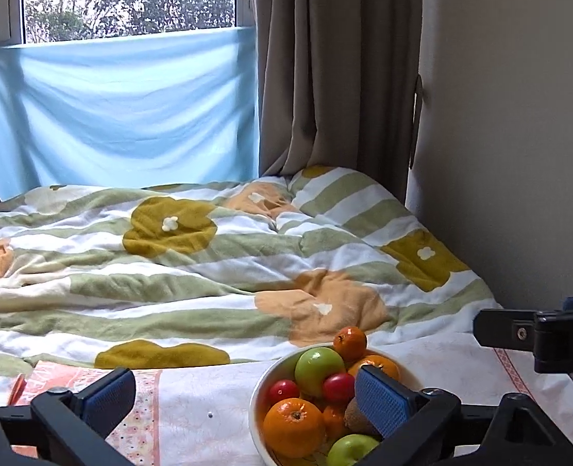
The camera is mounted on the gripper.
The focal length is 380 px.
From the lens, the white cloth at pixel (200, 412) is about 36.5 centimetres away.
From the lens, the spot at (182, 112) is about 142.7 centimetres away.
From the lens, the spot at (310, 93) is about 122.4 centimetres away.
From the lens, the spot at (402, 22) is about 126.2 centimetres away.
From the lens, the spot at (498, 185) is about 105.9 centimetres away.
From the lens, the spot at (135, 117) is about 137.9 centimetres away.
